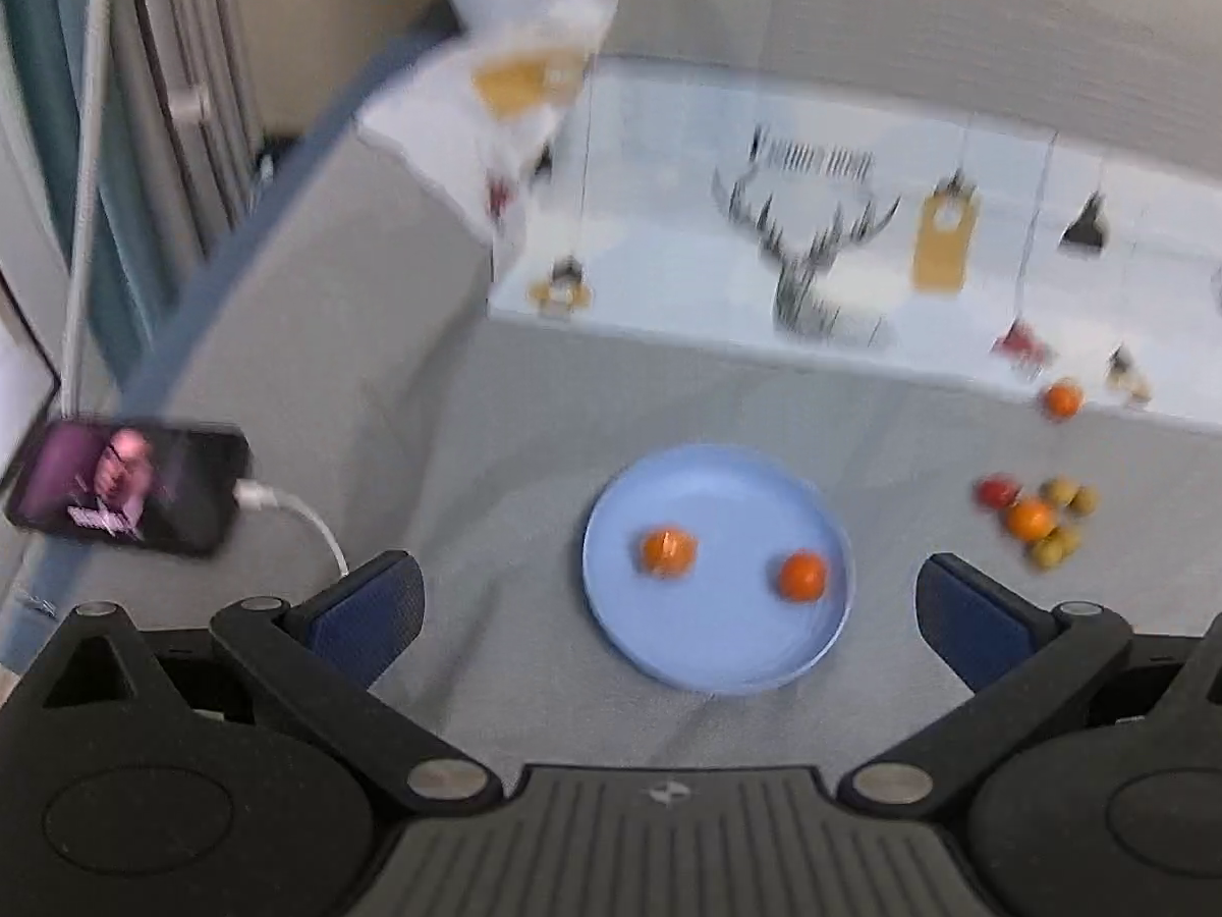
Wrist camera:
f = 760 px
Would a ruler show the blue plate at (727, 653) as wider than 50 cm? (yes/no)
No
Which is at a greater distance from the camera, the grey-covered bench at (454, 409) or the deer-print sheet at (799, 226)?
deer-print sheet
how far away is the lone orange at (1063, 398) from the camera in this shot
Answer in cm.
67.5
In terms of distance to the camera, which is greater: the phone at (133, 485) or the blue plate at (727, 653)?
blue plate
